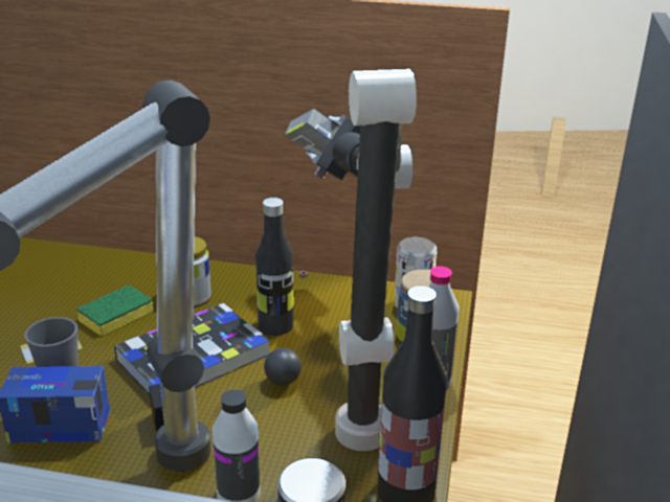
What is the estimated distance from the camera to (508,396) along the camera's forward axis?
2204mm

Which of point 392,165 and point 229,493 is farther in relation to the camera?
point 229,493

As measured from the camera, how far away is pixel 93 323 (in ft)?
4.46

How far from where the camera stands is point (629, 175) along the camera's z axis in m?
1.26

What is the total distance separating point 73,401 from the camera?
3.630ft

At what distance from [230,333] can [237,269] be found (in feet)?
0.82

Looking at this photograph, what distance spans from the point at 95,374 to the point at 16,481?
2.895 feet

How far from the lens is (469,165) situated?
1621 millimetres

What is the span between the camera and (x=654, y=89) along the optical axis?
1135 mm

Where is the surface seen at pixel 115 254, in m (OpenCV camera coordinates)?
(-0.423, 0.007, 1.598)

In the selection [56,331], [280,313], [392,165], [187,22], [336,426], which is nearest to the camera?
[392,165]

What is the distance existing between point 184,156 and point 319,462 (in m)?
0.43

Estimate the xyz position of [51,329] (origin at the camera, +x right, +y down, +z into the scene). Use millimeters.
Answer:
(-425, 119, 1243)

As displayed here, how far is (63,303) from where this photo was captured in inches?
56.85

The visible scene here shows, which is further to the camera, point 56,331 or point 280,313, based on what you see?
point 280,313

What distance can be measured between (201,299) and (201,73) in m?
0.48

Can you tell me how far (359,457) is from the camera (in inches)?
44.24
